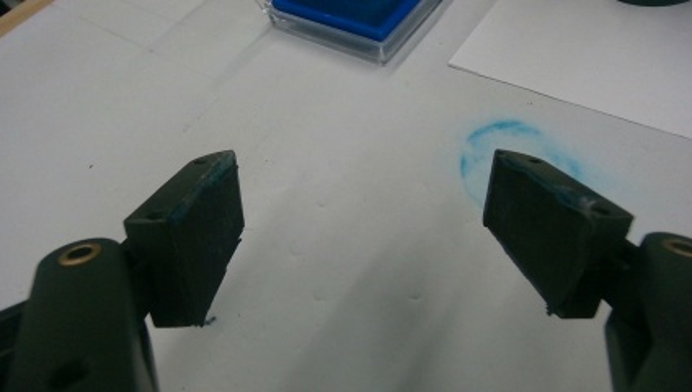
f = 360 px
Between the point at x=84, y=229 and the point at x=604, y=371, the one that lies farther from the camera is the point at x=84, y=229.
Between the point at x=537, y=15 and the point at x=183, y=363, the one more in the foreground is the point at x=183, y=363.
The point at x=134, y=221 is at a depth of 0.070m.
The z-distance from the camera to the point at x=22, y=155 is 0.208m.
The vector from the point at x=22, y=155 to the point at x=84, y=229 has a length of 0.084m.
